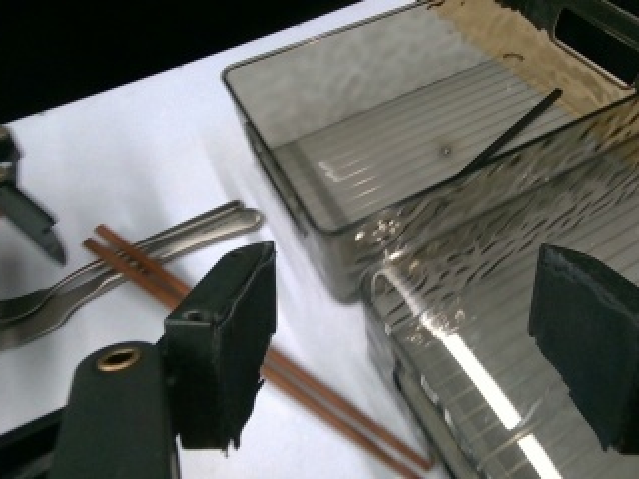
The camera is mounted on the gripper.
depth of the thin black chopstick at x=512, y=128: 318 millimeters.
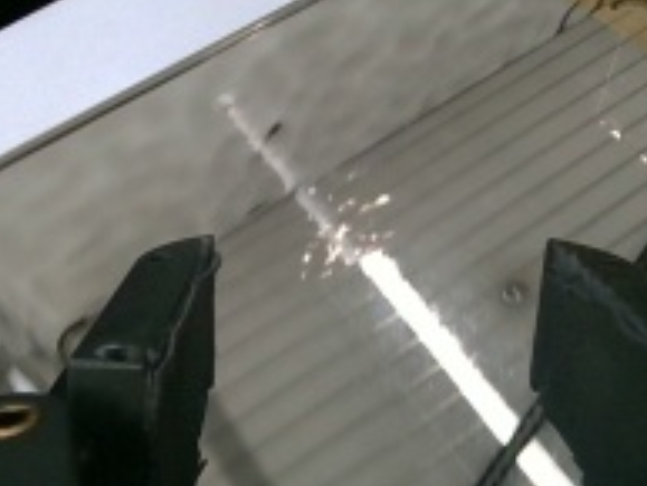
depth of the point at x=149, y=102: 189 millimeters.
